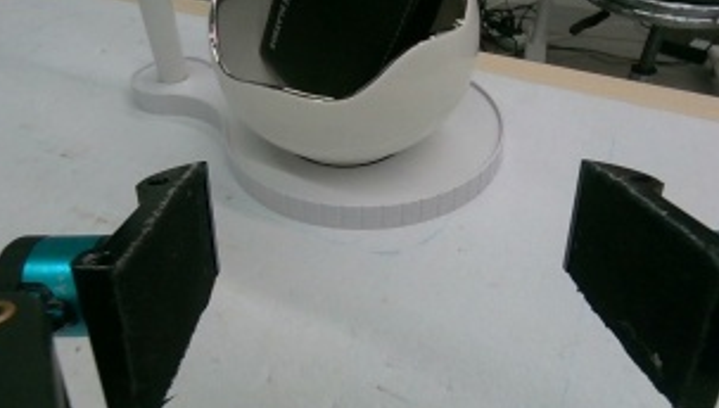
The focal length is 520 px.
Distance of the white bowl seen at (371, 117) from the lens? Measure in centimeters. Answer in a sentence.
In this image, the depth of the white bowl seen at (371, 117) is roughly 22.7 centimeters.

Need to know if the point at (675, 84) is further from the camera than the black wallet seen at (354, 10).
yes

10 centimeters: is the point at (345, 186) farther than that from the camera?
yes

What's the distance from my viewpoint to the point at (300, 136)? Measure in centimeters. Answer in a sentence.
In camera coordinates, the point at (300, 136) has a depth of 24.0 centimeters.

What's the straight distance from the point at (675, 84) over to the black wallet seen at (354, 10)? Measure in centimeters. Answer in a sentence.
Taking depth into account, the point at (675, 84) and the black wallet seen at (354, 10) are 177.3 centimeters apart.

